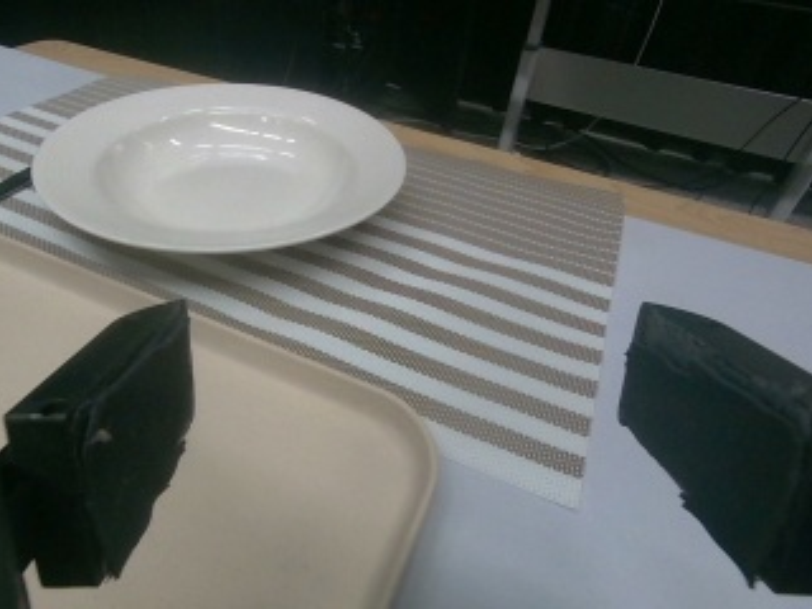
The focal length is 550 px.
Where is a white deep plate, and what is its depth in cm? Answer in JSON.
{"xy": [201, 168], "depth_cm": 36.7}
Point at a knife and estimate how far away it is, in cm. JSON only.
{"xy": [19, 181], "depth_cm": 34.6}
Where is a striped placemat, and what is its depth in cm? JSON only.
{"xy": [445, 300], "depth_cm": 29.0}
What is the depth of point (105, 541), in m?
0.067
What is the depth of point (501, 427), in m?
0.230
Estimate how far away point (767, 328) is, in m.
0.292
